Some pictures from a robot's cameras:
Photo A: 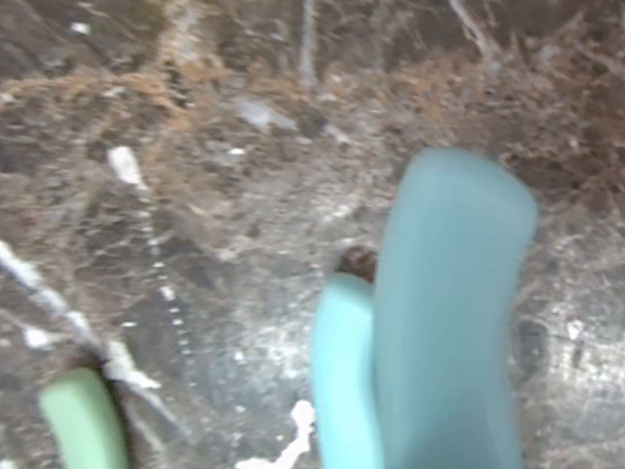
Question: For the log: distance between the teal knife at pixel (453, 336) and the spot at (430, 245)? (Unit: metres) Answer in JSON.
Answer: {"answer_m": 0.011}

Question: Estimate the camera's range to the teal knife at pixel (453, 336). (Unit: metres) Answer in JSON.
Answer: {"answer_m": 0.078}

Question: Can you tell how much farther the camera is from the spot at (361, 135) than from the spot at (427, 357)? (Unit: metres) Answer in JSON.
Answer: {"answer_m": 0.071}

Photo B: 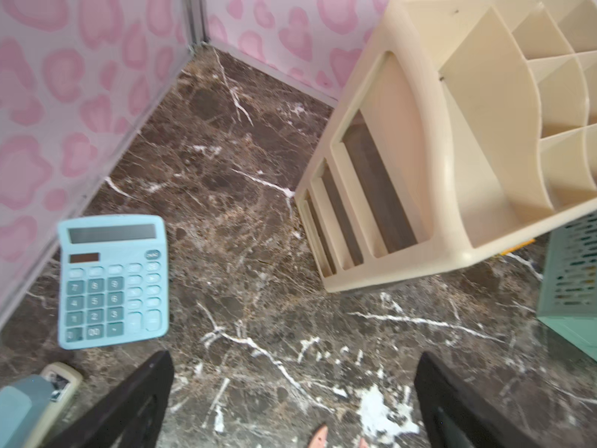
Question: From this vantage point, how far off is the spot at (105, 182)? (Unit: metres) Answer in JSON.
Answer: {"answer_m": 0.359}

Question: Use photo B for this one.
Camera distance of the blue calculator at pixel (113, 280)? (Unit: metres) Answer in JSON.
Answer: {"answer_m": 0.304}

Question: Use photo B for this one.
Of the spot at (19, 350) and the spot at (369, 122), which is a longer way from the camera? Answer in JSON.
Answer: {"answer": "spot at (19, 350)"}

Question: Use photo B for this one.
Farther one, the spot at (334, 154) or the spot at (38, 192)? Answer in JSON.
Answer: {"answer": "spot at (38, 192)"}

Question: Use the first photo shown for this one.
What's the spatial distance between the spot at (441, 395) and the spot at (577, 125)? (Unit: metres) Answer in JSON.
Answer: {"answer_m": 0.078}

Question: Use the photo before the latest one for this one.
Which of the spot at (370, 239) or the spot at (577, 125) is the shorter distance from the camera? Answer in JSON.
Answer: {"answer": "spot at (577, 125)"}

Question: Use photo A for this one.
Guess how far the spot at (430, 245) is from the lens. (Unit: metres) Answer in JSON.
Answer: {"answer_m": 0.077}

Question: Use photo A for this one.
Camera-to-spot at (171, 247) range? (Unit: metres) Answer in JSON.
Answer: {"answer_m": 0.181}

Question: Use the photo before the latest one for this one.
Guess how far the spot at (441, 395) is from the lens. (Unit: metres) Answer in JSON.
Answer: {"answer_m": 0.079}

